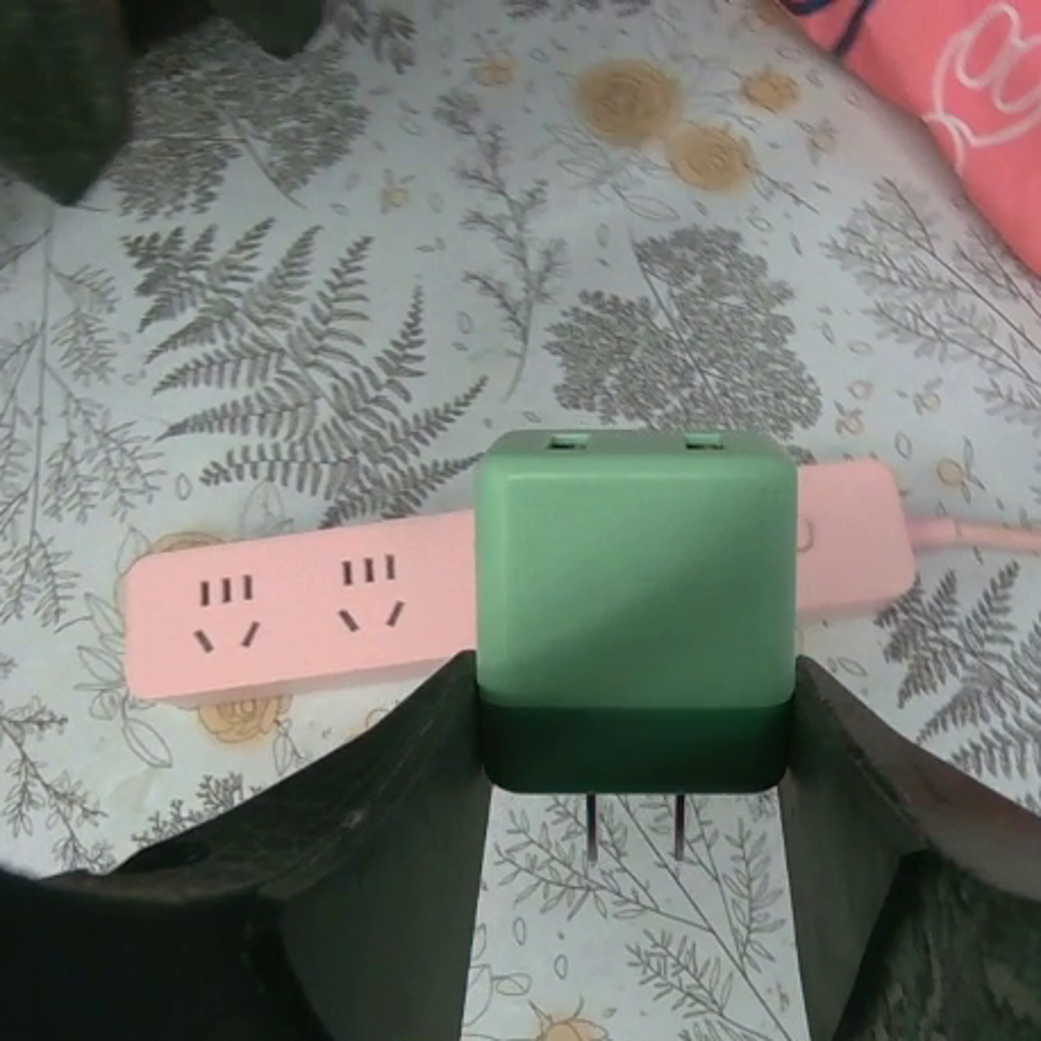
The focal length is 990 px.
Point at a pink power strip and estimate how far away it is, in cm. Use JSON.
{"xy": [321, 608], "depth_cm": 28.3}
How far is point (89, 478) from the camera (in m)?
0.325
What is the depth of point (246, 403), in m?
0.333
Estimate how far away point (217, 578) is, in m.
0.286
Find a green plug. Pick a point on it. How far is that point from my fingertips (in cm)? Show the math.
Where the fingertips would meet: pixel (635, 678), depth ~ 14.9 cm
Green plug: pixel (635, 521), depth ~ 11.8 cm
Forward = object depth - fingertip depth = 11.8 - 14.9 = -3.1 cm
Right of the fingertips ~ 0.0 cm
Down from the fingertips ~ -2.3 cm
Distance = sqrt(forward**2 + right**2 + down**2) = sqrt((-3.1)**2 + 0.0**2 + (-2.3)**2) = 3.9 cm
